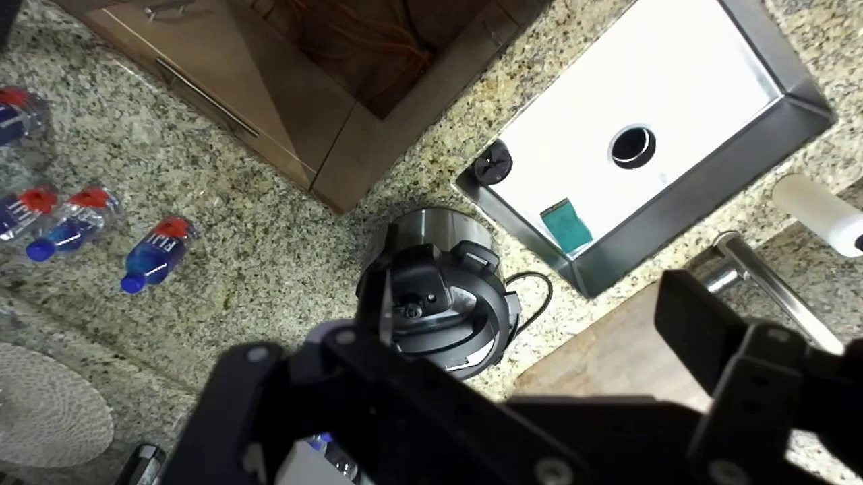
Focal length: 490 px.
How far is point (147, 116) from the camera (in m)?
0.818
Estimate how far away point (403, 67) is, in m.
1.587
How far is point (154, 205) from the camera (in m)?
0.903
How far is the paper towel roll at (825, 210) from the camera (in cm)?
80.1
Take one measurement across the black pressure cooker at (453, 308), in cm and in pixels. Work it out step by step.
Physical size ≈ 28.5 cm
Endpoints: (395, 219), (490, 365)
Size in the image = √((490 − 395)² + (365 − 219)²) = 174 px
